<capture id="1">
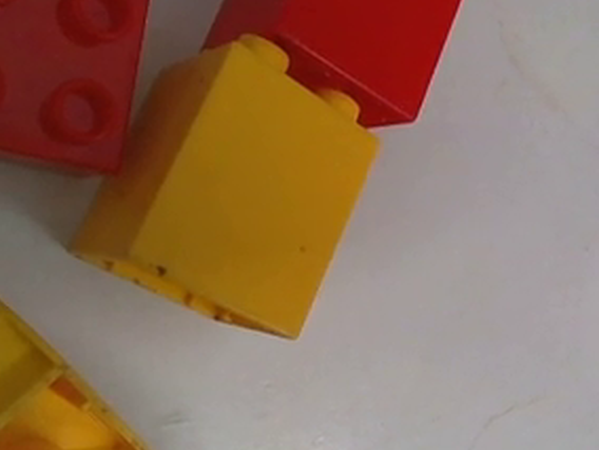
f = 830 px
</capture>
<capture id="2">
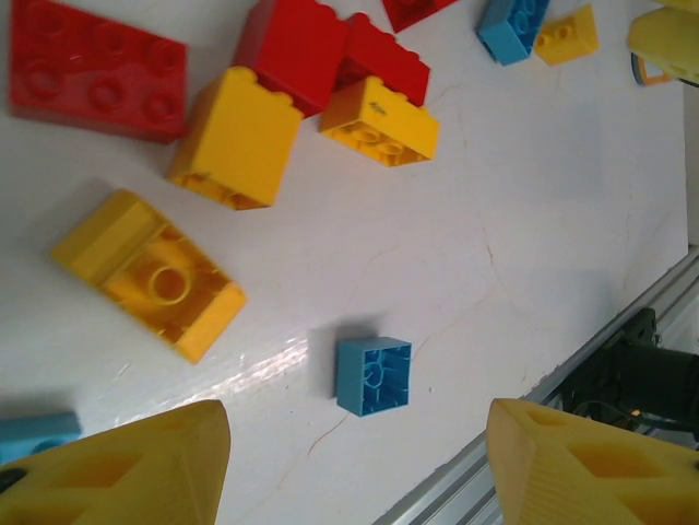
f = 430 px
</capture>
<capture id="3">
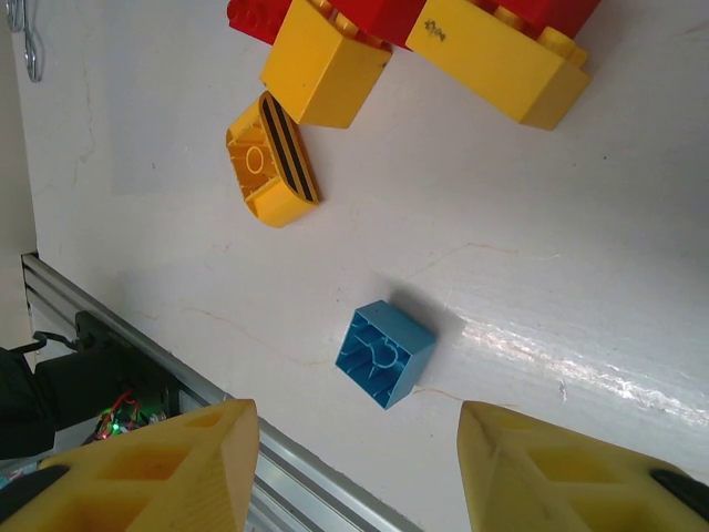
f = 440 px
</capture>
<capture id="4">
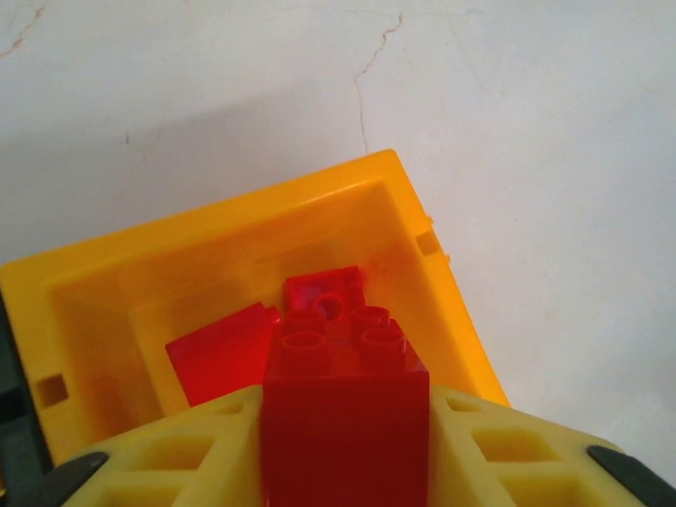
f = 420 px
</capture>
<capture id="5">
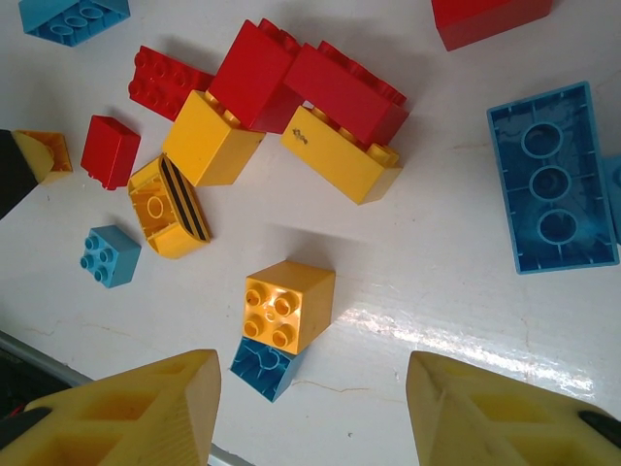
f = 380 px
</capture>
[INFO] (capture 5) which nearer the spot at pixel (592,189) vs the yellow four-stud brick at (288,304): The spot at pixel (592,189)
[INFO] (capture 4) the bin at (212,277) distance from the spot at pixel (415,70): 16.9 cm
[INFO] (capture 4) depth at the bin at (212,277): 17.4 cm
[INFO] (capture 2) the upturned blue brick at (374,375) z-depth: 21.9 cm
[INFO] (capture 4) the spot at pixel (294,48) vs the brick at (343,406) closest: The brick at (343,406)
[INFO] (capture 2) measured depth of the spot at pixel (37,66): 12.1 cm
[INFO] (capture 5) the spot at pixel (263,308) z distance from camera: 18.2 cm
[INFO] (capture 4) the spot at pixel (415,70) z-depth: 24.4 cm
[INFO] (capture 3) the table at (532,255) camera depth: 15.6 cm
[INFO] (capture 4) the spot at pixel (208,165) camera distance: 20.3 cm
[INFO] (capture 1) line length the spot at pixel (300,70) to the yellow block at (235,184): 2.5 cm
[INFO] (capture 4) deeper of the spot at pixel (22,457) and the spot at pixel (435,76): The spot at pixel (435,76)
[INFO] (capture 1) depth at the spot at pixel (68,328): 15.3 cm
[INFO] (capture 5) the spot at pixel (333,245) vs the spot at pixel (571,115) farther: The spot at pixel (333,245)
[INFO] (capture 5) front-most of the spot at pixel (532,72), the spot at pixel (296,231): The spot at pixel (532,72)
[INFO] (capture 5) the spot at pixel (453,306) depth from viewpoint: 18.0 cm
